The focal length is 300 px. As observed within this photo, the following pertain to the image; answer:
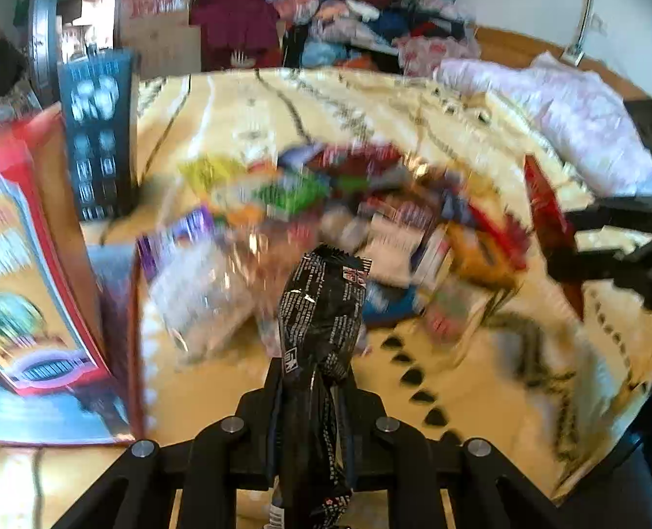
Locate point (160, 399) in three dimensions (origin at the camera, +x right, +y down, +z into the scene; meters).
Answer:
(-0.104, 0.083, 0.152)

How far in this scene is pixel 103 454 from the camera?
10.4 centimetres

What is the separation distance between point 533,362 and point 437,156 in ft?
1.48

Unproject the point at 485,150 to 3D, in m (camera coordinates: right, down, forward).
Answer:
(0.392, -0.288, 0.627)

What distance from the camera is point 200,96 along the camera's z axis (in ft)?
2.16

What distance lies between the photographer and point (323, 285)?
0.389ft

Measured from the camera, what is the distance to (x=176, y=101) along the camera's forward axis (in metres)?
0.61

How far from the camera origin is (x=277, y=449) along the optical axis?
70 millimetres

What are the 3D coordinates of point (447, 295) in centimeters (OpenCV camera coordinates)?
(10.9, 2.6, 25.2)

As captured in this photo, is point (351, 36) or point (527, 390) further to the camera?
point (351, 36)

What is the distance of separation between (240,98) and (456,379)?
74.5 centimetres

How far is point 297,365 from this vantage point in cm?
10.0

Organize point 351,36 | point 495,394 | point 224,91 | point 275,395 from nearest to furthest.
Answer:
point 275,395 < point 495,394 < point 224,91 < point 351,36

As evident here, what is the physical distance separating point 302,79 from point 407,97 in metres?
0.38

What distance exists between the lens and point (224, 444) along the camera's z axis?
2.49 inches

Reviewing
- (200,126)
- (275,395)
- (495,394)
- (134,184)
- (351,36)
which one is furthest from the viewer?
(351,36)

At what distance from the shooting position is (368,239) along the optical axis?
0.865ft

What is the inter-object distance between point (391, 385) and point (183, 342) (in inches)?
5.80

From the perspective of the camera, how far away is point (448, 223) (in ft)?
1.14

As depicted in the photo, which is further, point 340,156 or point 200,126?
point 200,126

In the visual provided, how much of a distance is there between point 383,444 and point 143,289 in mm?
219

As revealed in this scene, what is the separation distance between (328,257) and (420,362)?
12.7 cm

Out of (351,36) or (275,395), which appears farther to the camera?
(351,36)
